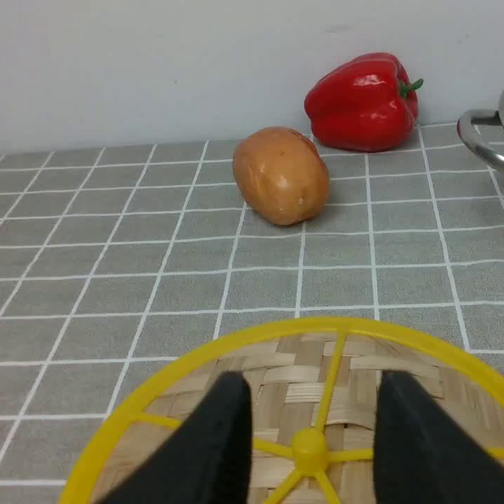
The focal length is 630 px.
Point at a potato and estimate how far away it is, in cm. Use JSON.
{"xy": [280, 170], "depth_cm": 38.5}
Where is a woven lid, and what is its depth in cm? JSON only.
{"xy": [295, 361], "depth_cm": 30.3}
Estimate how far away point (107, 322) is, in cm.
35.5
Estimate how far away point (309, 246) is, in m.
0.397
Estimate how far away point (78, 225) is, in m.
0.438
